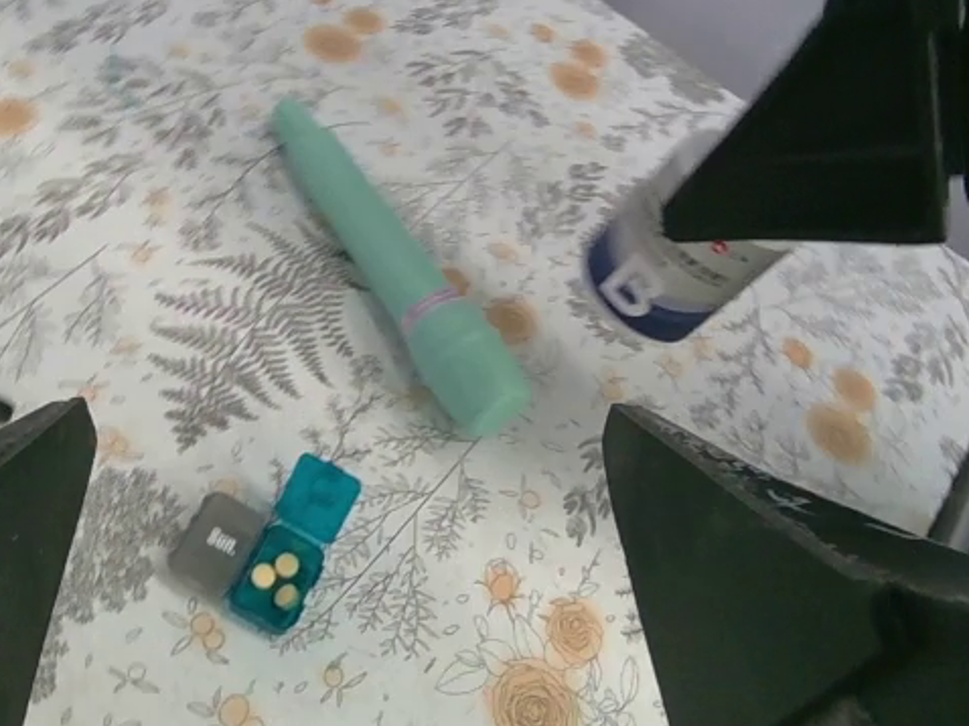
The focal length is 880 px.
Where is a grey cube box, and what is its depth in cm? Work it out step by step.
Pixel: (211, 552)
Edges: (192, 587), (240, 500)
Apparent size = sqrt((240 - 192)^2 + (587 - 500)^2) = 99 px
Physical size ≈ 4.0 cm
Distance from the camera = focal length * physical size / apparent size = 880 * 4.0 / 99 = 35.6 cm
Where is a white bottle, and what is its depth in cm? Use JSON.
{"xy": [696, 272], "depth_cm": 31.2}
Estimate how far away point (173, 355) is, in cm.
43.3
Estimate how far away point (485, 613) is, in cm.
39.2
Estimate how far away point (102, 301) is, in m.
0.441
